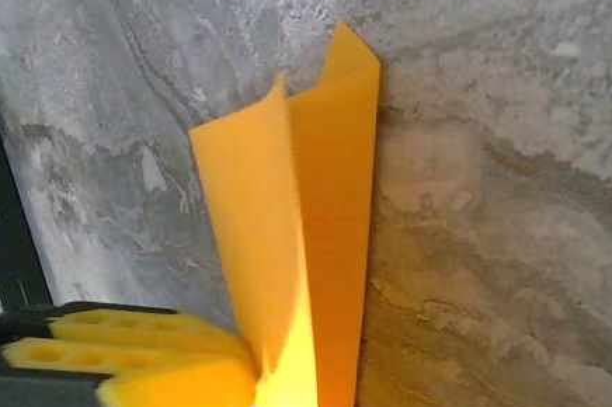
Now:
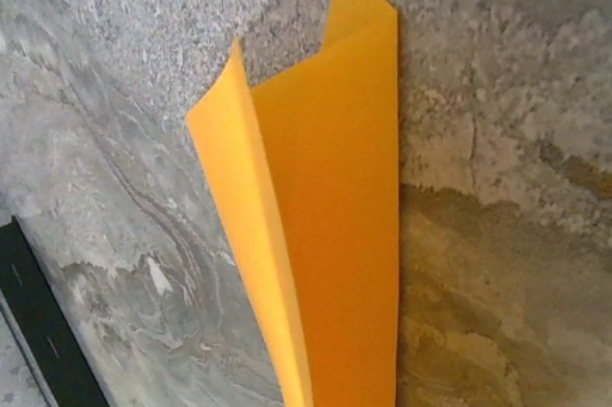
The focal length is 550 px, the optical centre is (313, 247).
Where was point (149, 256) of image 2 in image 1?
[146, 145]
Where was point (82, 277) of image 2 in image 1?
[47, 142]
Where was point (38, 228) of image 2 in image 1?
[2, 72]
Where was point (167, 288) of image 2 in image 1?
[160, 187]
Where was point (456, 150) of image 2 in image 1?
out of view
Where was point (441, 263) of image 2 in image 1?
[591, 278]
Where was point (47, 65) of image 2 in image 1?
out of view
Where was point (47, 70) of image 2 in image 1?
out of view
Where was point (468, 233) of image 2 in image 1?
out of view
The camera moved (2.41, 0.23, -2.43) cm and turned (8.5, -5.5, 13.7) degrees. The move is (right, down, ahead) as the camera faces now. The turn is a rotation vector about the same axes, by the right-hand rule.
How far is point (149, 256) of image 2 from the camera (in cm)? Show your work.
Match in image 1: (146, 145)
Lens distortion: small
With the camera's turn undone = (146, 145) rotated by (-8.5, 5.5, -13.7) degrees = (194, 263)
Parallax in x = 194 - 149 = 45 px
Pixels from centre = 194 - 313 = -119 px
Depth = (focal length * move right - pixels from centre * move ahead) / parallax = (550 * 2.41 - (-119) * (-2.43)) / 45 = (1325.5 - 289.17) / 45 = 1036.33 / 45 = 23.0 cm
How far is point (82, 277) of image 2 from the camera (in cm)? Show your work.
Match in image 1: (47, 142)
Lens distortion: small
With the camera's turn undone = (47, 142) rotated by (-8.5, 5.5, -13.7) degrees = (104, 283)
Parallax in x = 104 - 82 = 22 px
Pixels from centre = 104 - 313 = -209 px
Depth = (focal length * move right - pixels from centre * move ahead) / parallax = (550 * 2.41 - (-209) * (-2.43)) / 22 = (1325.5 - 507.87) / 22 = 817.63 / 22 = 37.2 cm
